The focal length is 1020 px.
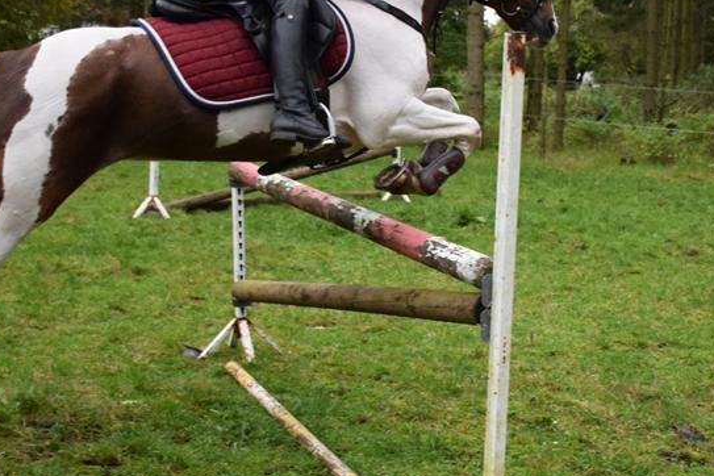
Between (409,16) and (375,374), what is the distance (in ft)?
6.40

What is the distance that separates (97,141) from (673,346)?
11.4ft

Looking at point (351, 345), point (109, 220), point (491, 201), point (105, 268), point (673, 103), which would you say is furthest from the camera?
point (673, 103)

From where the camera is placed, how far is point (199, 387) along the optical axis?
5097 millimetres

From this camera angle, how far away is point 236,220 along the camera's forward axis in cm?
569

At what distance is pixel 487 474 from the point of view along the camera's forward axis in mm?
3247

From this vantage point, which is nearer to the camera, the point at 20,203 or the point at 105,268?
the point at 20,203

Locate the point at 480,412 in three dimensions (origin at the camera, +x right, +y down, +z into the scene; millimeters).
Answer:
(576, 808, 4716)

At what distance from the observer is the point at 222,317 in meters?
6.50

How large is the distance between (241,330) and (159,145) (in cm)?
195

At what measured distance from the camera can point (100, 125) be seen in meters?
3.83

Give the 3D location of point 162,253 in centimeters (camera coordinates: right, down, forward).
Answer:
(-149, 12, 819)

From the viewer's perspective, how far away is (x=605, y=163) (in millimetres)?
14932

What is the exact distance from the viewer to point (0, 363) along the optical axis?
538cm

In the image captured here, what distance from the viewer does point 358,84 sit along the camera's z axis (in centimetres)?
409

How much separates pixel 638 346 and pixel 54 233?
5043 mm

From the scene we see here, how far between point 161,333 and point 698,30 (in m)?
26.0

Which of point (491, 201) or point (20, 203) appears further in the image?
point (491, 201)

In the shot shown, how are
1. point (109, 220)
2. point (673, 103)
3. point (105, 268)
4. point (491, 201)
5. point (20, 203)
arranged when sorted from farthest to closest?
point (673, 103) > point (491, 201) > point (109, 220) > point (105, 268) > point (20, 203)

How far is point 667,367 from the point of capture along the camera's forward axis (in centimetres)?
533

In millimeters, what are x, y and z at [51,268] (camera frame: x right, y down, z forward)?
(-2120, 215, 7505)

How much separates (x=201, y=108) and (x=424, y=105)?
2.94ft

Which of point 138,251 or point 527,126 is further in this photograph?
point 527,126
